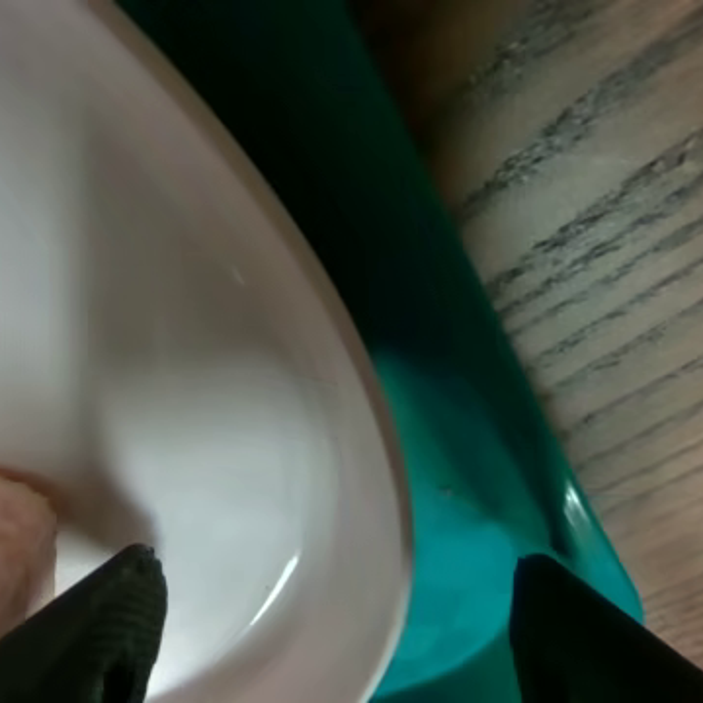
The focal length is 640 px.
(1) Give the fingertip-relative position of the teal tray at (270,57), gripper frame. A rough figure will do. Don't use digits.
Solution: one centimetre to the left, then seven centimetres up, then zero centimetres back
